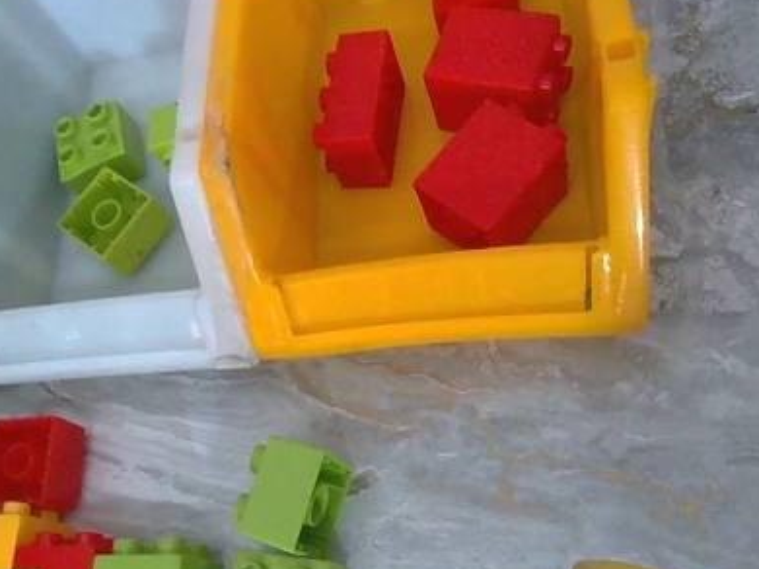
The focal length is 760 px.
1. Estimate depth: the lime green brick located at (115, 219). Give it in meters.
0.302 meters from the camera.
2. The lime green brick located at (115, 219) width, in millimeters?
I'd estimate 38 millimeters.
